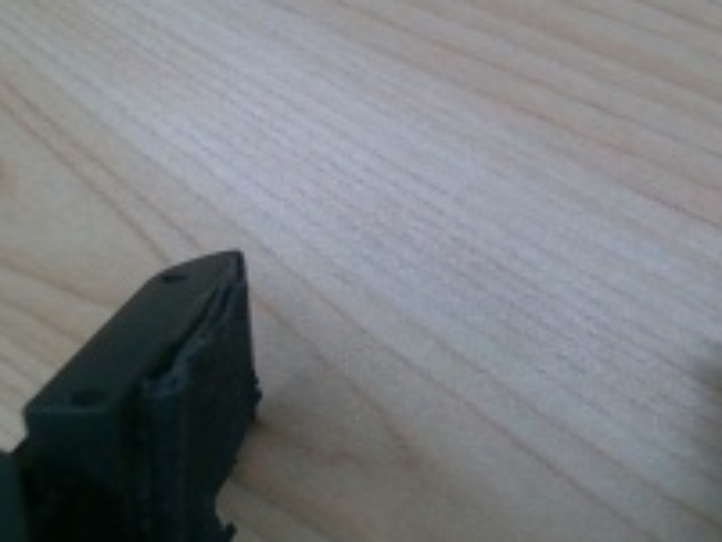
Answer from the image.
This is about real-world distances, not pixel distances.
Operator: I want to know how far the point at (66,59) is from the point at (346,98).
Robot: 50 mm
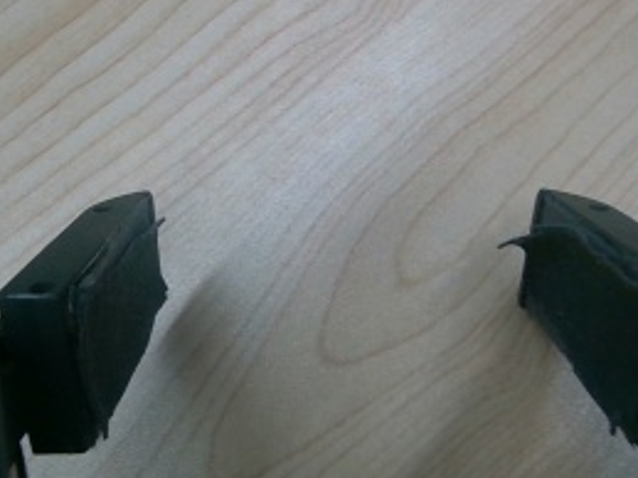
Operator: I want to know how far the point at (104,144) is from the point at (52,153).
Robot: 13 mm
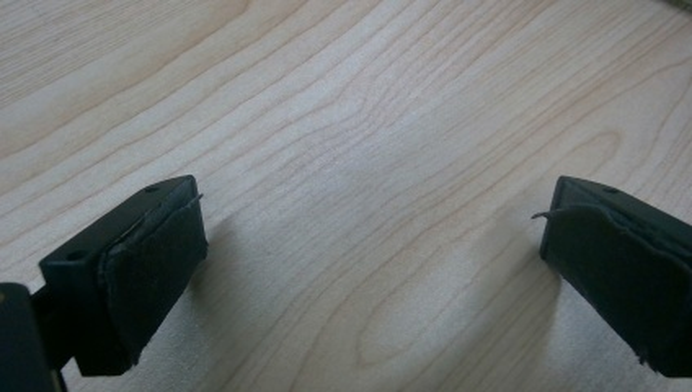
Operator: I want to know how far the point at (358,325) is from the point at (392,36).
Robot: 99 mm
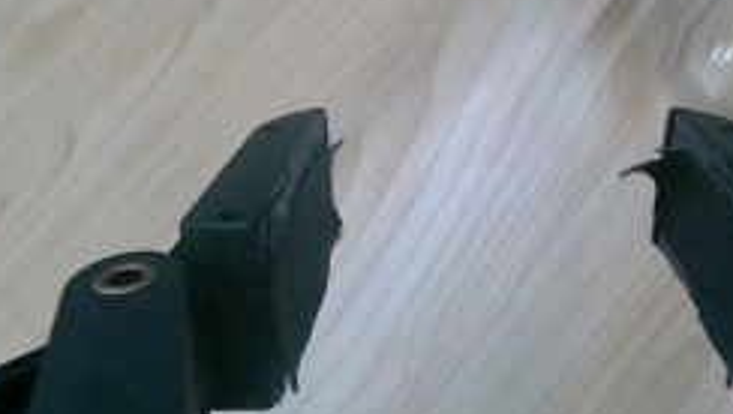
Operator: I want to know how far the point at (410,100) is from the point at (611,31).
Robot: 75 mm
